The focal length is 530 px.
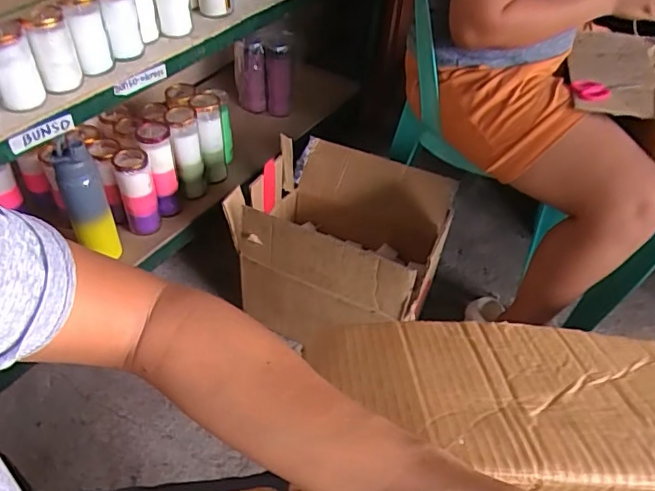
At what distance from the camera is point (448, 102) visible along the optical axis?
3.415ft

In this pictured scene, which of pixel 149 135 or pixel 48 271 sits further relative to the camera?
pixel 149 135

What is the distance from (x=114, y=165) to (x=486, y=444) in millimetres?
996

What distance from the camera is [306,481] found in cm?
29.4

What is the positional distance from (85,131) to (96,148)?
0.363 ft

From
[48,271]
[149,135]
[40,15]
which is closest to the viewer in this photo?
[48,271]

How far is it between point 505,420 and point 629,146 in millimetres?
704

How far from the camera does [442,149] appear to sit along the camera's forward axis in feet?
3.727

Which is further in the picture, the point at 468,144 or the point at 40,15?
the point at 468,144

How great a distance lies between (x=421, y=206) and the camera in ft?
3.924

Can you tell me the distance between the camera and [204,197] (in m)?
1.292

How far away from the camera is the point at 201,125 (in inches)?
49.73

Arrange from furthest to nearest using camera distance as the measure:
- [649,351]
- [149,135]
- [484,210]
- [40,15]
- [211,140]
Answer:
[484,210]
[211,140]
[149,135]
[40,15]
[649,351]

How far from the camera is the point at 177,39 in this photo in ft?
3.336

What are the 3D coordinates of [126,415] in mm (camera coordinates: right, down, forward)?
(-420, 354, 1073)

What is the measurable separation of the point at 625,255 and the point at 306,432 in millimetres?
825

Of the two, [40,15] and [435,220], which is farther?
[435,220]

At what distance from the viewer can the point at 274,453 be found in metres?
0.301

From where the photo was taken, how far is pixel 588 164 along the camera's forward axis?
908 millimetres

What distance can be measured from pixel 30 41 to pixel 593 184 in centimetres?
92.4

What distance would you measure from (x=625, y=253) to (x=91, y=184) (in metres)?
0.975

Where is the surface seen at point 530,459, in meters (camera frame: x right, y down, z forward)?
(0.123, 0.131, 0.330)

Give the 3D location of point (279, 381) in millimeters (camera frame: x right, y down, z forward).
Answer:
(-29, 82, 315)
